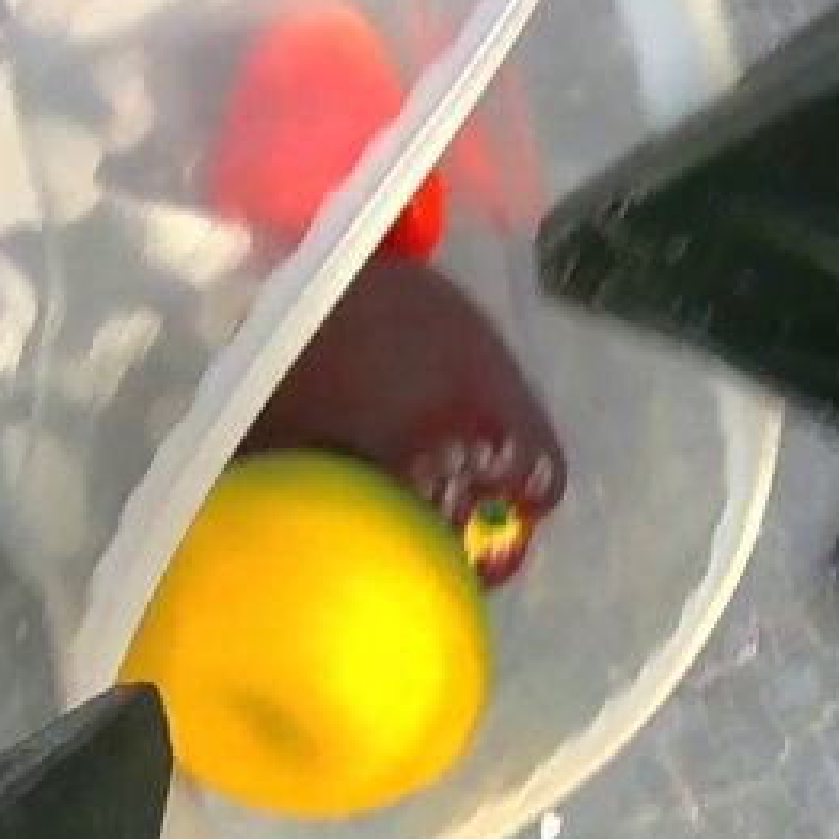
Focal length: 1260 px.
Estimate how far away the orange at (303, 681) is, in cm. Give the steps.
Physical size ≈ 6.9 cm
Opposite edges: (244, 801), (400, 489)
Size in pixels = √((400 - 244)² + (801 - 489)²) = 349 px
Depth = focal length · physical size / size in pixels = 1260 · 6.9 / 349 = 24.9 cm
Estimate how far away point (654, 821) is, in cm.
40.7
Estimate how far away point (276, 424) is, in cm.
26.1
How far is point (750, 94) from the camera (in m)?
0.15
